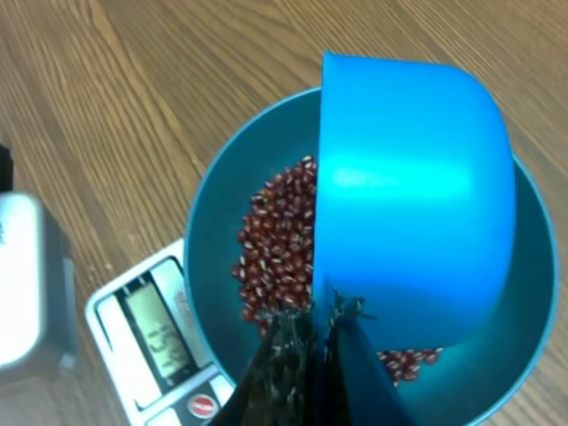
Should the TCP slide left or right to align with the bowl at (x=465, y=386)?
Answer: right
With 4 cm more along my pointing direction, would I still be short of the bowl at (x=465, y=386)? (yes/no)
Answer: yes
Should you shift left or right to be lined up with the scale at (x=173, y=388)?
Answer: left
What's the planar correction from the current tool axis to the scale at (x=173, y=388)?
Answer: left by 8.6 cm, down by 15.3 cm
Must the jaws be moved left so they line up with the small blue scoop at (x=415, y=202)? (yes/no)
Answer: no
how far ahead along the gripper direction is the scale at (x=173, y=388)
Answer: around 11.3 cm
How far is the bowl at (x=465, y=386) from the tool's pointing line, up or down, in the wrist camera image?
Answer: down by 11.2 cm
